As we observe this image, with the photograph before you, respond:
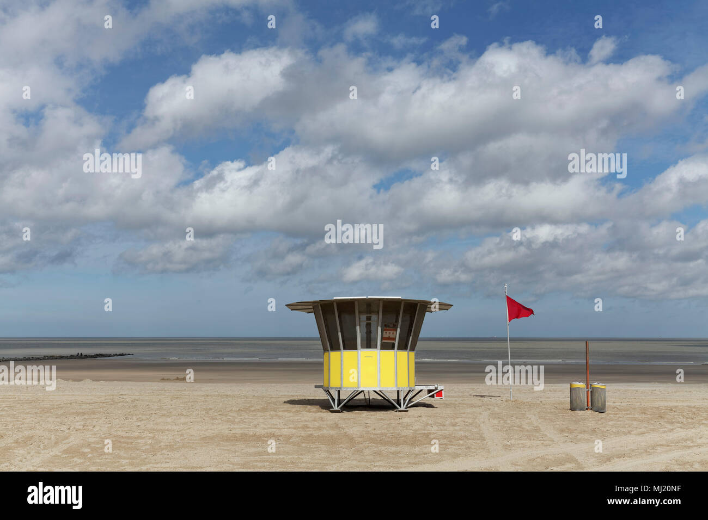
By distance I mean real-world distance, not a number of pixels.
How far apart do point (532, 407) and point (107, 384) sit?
73.9ft

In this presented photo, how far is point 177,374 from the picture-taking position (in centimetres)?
4622

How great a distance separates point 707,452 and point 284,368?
42.7 metres

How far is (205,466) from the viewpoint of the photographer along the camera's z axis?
11344 millimetres

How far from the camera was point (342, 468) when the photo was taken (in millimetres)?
11305

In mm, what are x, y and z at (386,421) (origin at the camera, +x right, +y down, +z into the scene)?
(884, 4421, 17297)

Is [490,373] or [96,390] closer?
[96,390]

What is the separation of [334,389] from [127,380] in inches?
976

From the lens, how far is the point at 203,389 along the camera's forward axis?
29484 mm

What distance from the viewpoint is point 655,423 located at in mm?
16875

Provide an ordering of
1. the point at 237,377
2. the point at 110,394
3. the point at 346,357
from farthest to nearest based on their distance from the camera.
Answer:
1. the point at 237,377
2. the point at 110,394
3. the point at 346,357

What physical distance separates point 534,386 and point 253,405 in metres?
16.0

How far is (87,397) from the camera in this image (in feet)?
80.3

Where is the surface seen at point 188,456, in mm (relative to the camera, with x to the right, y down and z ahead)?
(-3243, 3853, 12438)

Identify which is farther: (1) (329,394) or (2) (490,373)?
(2) (490,373)

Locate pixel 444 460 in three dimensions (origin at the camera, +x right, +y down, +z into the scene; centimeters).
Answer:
(171, 380, 1199)

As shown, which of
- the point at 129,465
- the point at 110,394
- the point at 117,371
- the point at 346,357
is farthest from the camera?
the point at 117,371

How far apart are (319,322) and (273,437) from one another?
6.51 m

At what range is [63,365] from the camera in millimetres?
61531

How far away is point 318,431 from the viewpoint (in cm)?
1575

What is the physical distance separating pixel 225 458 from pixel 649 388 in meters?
25.7

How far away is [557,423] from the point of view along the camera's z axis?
17047mm
